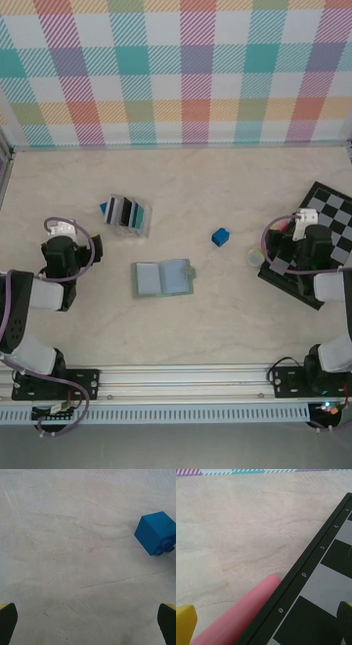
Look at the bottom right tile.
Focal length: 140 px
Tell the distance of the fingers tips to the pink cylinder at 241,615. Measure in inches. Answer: approx 1.6 inches
